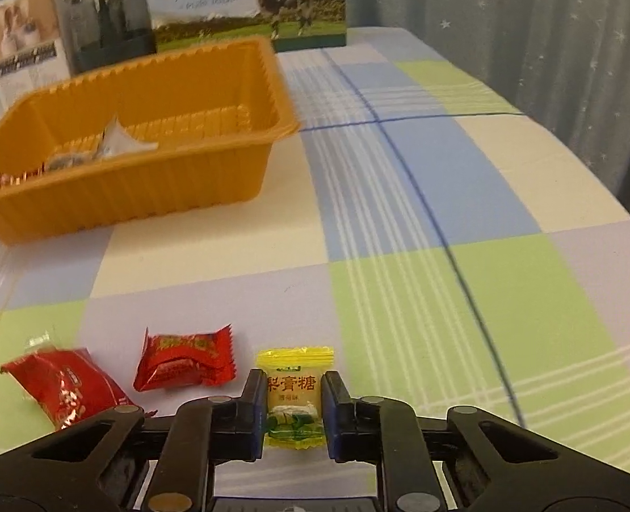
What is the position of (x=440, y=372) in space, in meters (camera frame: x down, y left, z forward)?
(0.054, -0.060, 0.190)

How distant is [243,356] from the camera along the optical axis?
20.2 cm

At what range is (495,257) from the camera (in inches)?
9.61

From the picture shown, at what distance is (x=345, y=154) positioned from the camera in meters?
0.340

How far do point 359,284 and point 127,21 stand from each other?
0.529m

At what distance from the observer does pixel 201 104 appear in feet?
1.308

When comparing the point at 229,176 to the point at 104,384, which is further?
the point at 229,176

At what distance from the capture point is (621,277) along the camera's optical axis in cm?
22.5

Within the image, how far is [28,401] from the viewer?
0.590 ft

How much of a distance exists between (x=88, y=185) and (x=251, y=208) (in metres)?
0.113

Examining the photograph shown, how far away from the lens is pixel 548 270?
23.4 centimetres

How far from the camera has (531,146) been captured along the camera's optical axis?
1.138 feet

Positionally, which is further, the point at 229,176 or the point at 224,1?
the point at 224,1

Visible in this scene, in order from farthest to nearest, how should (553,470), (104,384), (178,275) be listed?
(178,275), (104,384), (553,470)

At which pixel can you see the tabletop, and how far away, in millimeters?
(408,239), 259 millimeters

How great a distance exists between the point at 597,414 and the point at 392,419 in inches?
5.87

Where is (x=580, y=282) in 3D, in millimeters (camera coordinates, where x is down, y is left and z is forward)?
(14, -164, 224)

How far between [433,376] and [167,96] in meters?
0.358
